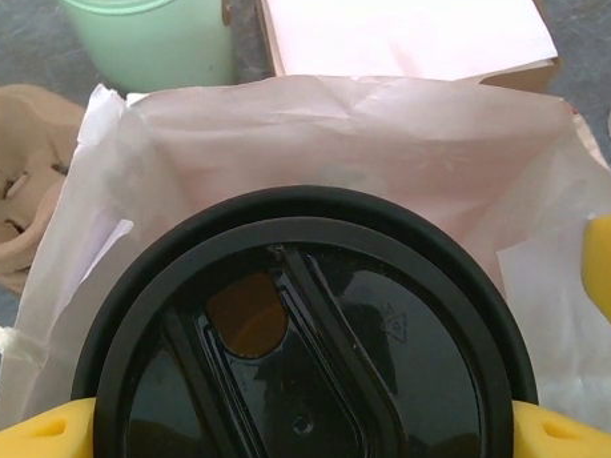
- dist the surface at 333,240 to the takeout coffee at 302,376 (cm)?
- about 2.4 centimetres
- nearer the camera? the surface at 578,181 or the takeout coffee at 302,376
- the takeout coffee at 302,376
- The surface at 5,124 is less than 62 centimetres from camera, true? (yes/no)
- yes
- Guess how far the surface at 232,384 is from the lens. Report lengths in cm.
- about 8.7 centimetres
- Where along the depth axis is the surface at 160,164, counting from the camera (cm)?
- about 14.0 centimetres
